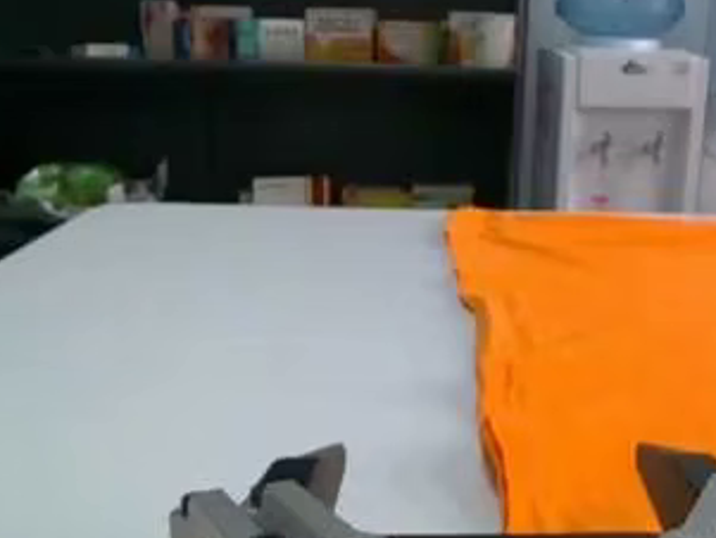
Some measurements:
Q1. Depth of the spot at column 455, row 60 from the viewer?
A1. About 1.70 meters

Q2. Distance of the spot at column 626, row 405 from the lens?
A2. About 0.33 meters

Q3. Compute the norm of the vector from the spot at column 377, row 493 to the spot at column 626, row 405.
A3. About 0.12 meters

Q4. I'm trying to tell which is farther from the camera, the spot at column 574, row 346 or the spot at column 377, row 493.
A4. The spot at column 574, row 346

